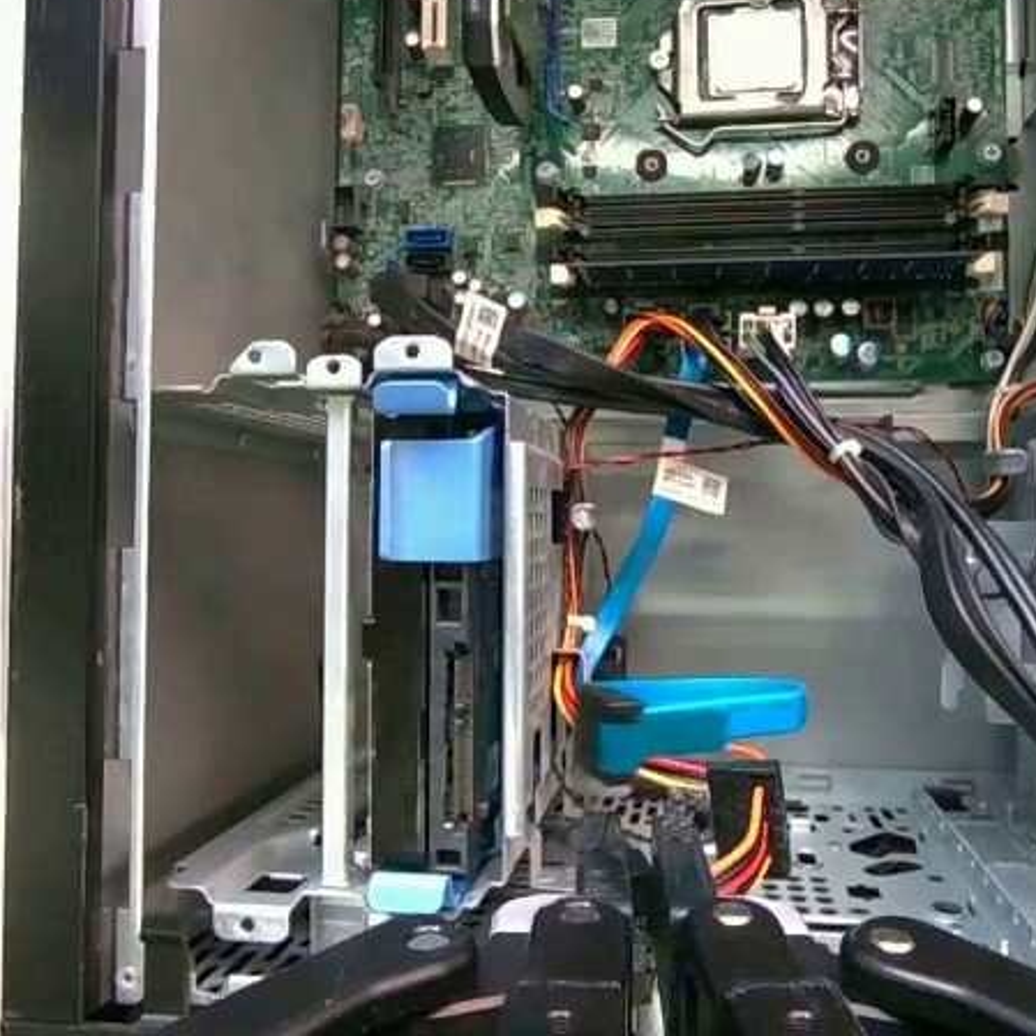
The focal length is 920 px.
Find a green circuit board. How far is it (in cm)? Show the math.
Position in the image: (428, 158)
Endpoints: (340, 155), (1009, 155)
Apparent size = 1009 - 340 = 669 px
Real size ≈ 24.4 cm
Distance from the camera = focal length * real size / apparent size = 920 * 24.4 / 669 = 33.6 cm
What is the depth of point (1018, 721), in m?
0.212
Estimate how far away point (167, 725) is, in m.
0.232
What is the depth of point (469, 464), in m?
0.196
